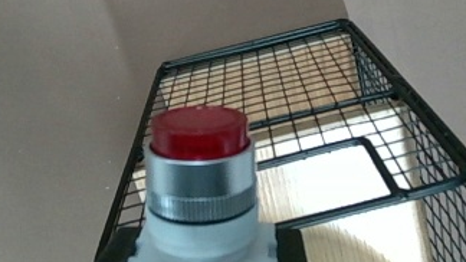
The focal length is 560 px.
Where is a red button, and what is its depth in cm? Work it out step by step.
Pixel: (206, 133)
Edge pixels: (153, 133), (248, 133)
Apparent size = 248 - 153 = 95 px
Real size ≈ 2.2 cm
Distance from the camera = focal length · real size / apparent size = 560 · 2.2 / 95 = 13.0 cm
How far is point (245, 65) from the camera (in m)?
0.419
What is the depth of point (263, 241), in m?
0.144
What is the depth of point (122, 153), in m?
0.473
